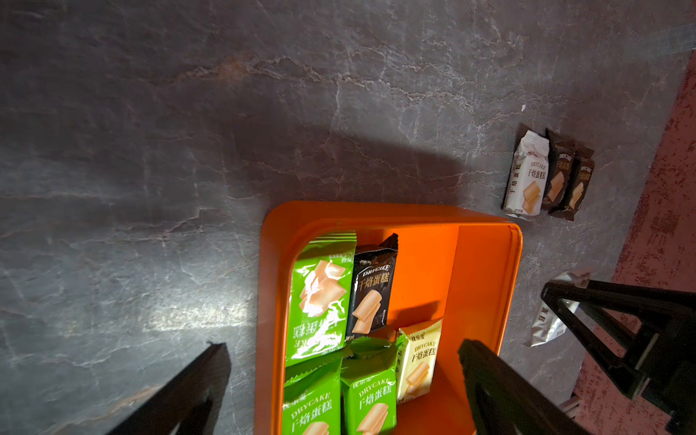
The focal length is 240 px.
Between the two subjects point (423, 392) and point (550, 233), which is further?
point (550, 233)

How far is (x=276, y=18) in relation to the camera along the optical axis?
0.14 metres

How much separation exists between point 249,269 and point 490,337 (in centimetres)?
20.5

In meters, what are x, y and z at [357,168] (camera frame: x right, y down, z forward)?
(0.009, -0.032, 0.177)

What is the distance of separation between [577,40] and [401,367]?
379mm

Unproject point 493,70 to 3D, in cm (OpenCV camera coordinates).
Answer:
(13.5, -12.4, 22.2)

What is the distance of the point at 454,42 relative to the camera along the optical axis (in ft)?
0.64

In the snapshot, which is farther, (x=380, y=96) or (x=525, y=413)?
(x=380, y=96)

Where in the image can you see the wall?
(271, 282)

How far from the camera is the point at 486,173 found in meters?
0.25

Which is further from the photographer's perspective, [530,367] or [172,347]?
[530,367]

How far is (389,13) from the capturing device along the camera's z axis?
165 millimetres

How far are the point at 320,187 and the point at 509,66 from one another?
216mm

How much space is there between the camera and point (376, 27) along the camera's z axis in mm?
163

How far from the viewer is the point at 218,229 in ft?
0.47

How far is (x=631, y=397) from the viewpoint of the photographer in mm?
167

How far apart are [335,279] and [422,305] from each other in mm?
129

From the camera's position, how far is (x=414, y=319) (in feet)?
0.77
